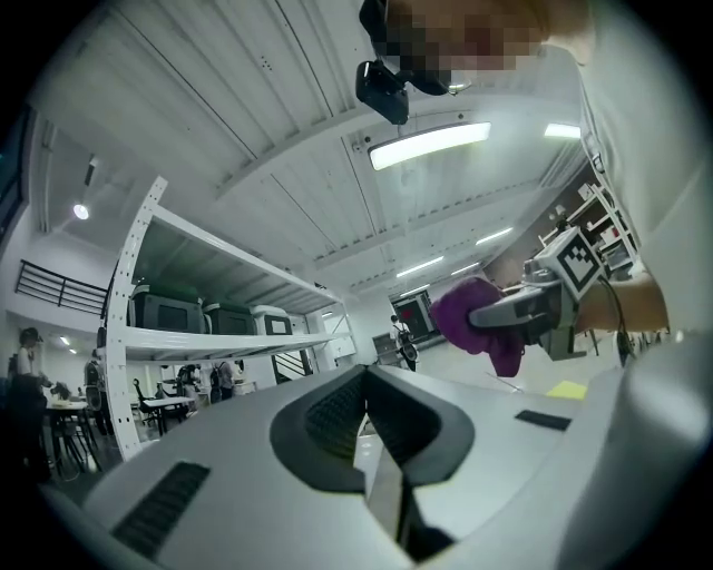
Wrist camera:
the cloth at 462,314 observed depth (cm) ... 19.6
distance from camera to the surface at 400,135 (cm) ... 108.5
